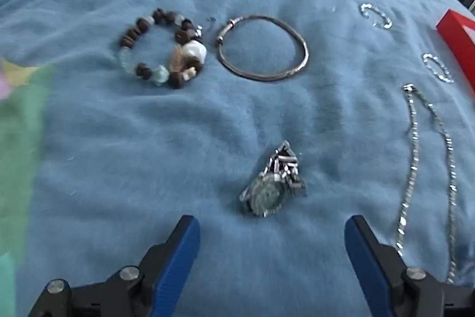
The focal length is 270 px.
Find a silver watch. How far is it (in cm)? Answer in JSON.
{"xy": [271, 180], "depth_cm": 14.2}
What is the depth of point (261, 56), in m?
0.185
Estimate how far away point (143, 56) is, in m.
0.156
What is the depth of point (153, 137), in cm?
13.6
